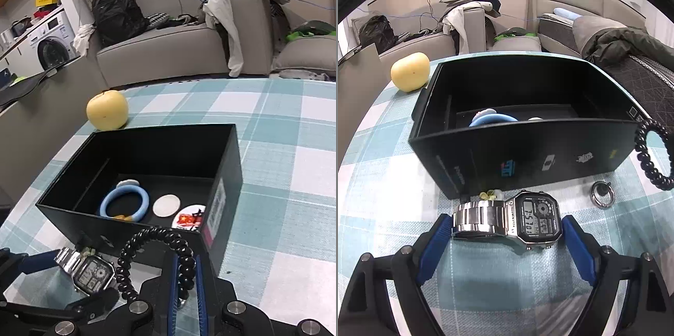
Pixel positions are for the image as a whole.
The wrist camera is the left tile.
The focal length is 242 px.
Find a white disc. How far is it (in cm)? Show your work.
Position in the image: (166, 206)
Endpoints: (153, 206), (180, 206)
Size in pixels = 180 - 153 = 27 px
True size ~ 3.0 cm
Distance = focal length * true size / size in pixels = 242 * 3.0 / 27 = 26.9 cm
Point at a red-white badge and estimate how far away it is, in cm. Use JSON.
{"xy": [188, 219], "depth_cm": 22.9}
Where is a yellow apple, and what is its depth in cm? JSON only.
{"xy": [107, 109], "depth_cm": 36.9}
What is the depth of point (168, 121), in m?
0.389
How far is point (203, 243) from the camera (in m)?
0.147
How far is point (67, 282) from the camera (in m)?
0.224
